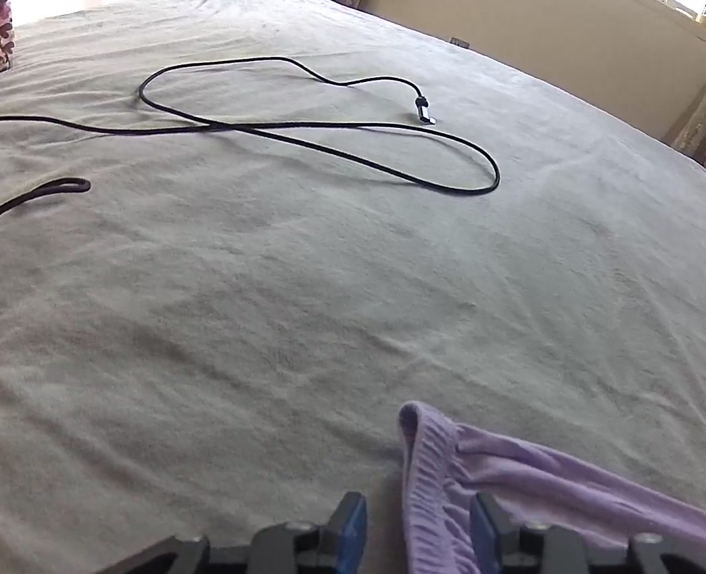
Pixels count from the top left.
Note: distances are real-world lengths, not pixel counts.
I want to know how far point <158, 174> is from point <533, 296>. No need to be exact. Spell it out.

two hundred seventy-five millimetres

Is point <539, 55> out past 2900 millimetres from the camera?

no

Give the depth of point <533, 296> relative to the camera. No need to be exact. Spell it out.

three hundred twenty-eight millimetres

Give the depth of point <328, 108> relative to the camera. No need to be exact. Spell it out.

five hundred twenty-three millimetres

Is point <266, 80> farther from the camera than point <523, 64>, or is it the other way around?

point <523, 64>

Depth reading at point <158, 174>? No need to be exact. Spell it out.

three hundred thirty-nine millimetres

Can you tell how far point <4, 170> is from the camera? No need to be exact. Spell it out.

three hundred fourteen millimetres

